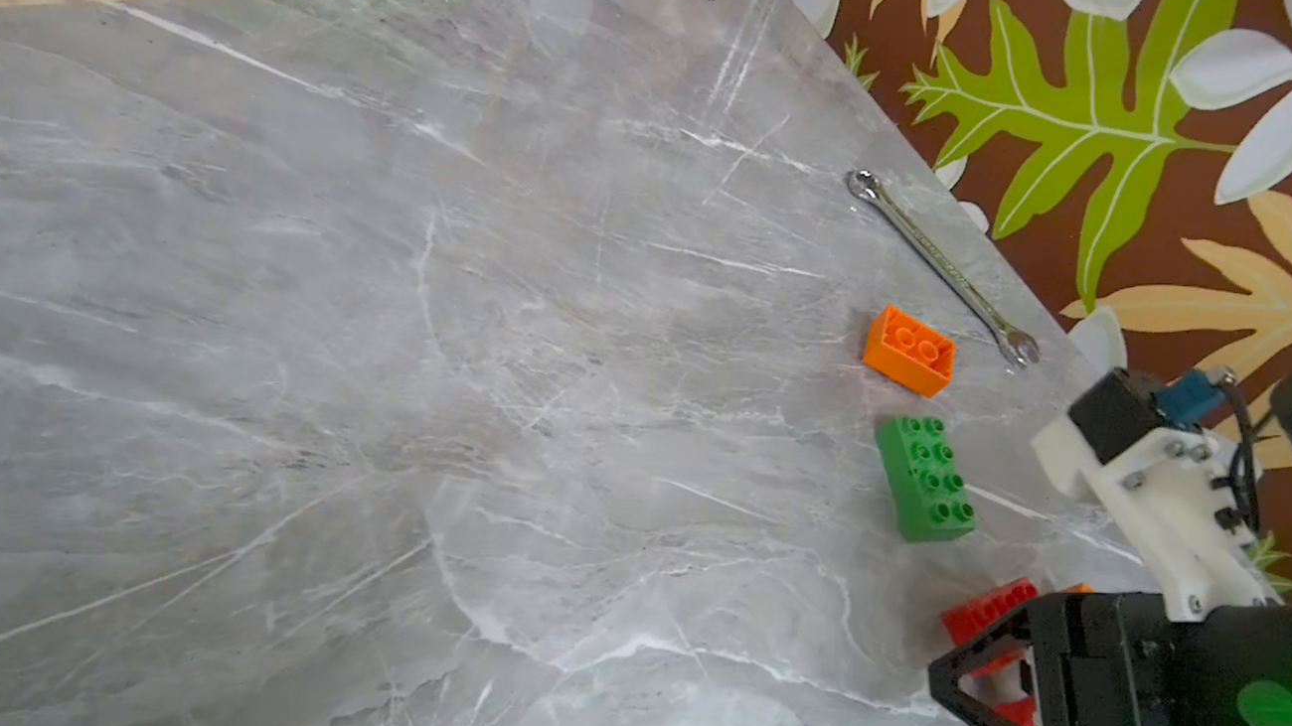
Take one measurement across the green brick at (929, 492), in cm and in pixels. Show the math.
Real size ≈ 6.6 cm
Edge pixels: (911, 417), (941, 539)
Size in pixels = √((941 − 911)² + (539 − 417)²) = 126 px
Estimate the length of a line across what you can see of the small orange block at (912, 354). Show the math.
Real size ≈ 5.8 cm
Edge pixels: (871, 329), (952, 378)
Size in pixels = √((952 − 871)² + (378 − 329)²) = 95 px
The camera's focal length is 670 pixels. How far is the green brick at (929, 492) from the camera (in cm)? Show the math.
Depth = focal length × real size / size in pixels = 670 × 6.6 / 126 = 35.1 cm
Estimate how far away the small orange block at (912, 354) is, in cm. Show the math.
Depth = focal length × real size / size in pixels = 670 × 5.8 / 95 = 40.9 cm
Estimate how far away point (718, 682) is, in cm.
29.8
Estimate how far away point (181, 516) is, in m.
0.26
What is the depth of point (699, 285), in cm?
40.0
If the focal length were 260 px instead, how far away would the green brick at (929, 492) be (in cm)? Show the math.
Depth = focal length × real size / size in pixels = 260 × 6.6 / 126 = 13.6 cm
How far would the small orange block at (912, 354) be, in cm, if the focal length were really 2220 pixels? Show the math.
Depth = focal length × real size / size in pixels = 2220 × 5.8 / 95 = 135.5 cm
